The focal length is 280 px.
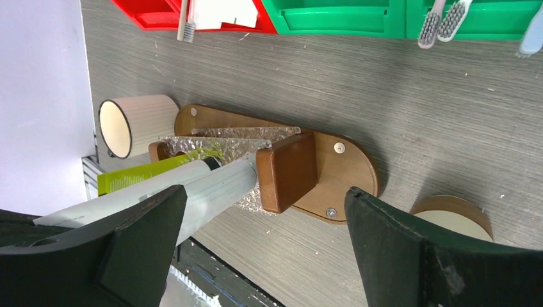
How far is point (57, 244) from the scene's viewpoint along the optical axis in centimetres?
6.9

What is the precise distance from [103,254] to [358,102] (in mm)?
263

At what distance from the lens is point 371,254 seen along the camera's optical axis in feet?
0.36

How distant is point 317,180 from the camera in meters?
0.30

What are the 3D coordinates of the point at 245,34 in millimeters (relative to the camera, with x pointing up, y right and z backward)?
(152, -28, -340)

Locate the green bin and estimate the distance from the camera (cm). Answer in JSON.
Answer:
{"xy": [333, 16], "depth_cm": 23.6}

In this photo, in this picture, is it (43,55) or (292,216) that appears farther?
(43,55)

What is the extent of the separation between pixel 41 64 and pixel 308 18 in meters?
0.64

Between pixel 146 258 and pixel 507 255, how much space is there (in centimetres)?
10.5

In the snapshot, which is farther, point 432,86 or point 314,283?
point 314,283

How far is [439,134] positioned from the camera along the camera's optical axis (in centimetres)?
24.9

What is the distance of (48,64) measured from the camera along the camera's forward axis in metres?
0.60

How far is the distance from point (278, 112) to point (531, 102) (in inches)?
9.12

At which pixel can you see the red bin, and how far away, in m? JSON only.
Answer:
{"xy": [147, 16], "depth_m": 0.374}

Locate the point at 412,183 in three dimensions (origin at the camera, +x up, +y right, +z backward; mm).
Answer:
(-26, 144, -274)

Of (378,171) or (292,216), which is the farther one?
(292,216)

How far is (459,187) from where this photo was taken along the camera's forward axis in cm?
25.1

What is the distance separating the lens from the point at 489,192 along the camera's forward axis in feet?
0.78

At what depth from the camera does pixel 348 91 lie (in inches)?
11.27

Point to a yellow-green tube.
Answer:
(147, 173)
